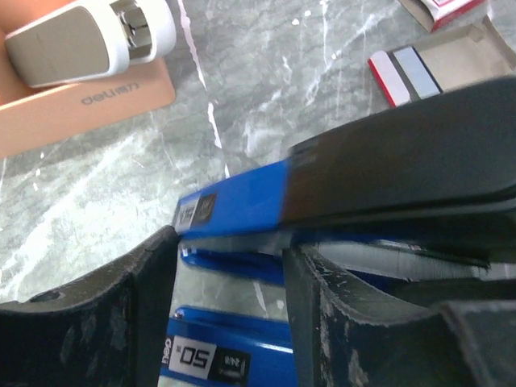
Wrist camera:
The box at pixel (463, 56) is located 189 mm from the end effector's fingertips.
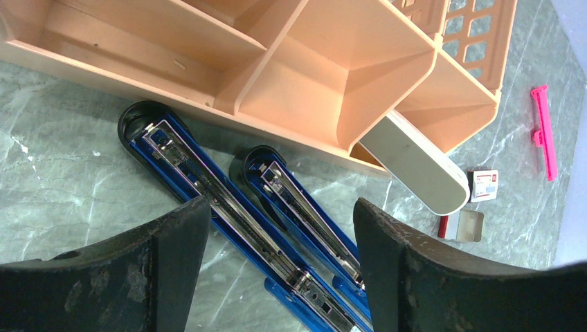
The organizer at pixel (290, 70) is located 80 mm from the end effector's fingertips.
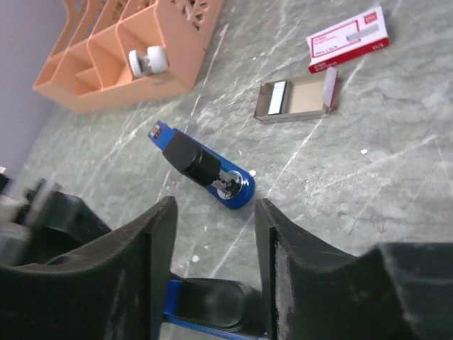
The box at pixel (356, 37) is located 210 mm from the end effector's fingertips.
